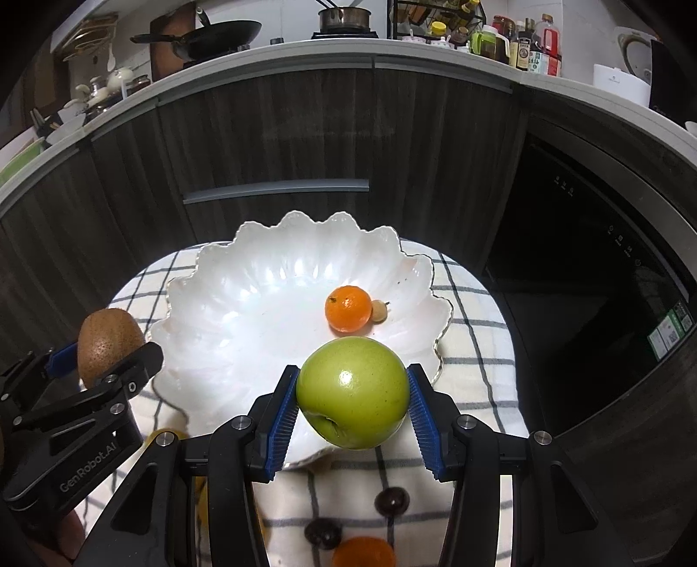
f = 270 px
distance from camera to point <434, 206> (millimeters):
724
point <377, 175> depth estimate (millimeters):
663
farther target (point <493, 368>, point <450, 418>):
point <493, 368>
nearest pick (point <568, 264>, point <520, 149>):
point <568, 264>
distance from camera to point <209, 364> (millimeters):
247
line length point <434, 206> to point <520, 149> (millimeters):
313
